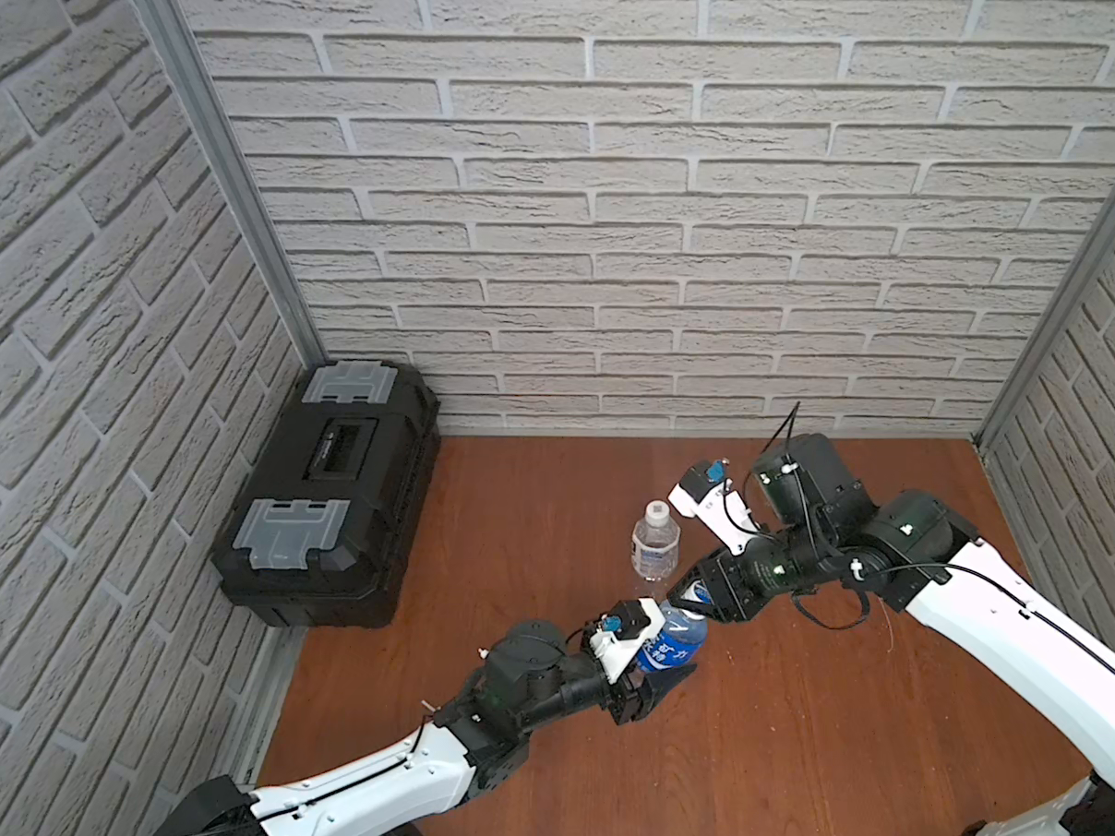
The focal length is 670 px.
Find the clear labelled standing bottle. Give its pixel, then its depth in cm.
(656, 545), 87.1 cm
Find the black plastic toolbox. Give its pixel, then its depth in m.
(322, 530), 0.870 m
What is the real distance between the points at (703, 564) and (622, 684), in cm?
15.5
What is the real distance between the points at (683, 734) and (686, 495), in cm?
40.2
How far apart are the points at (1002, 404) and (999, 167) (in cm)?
43.2
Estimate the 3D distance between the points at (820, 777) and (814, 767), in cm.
1.3
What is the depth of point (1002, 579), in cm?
47.2
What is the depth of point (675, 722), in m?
0.898
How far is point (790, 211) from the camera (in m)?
0.944
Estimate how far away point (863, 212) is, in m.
0.943
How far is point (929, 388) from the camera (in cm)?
118.9
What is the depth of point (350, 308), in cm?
106.6
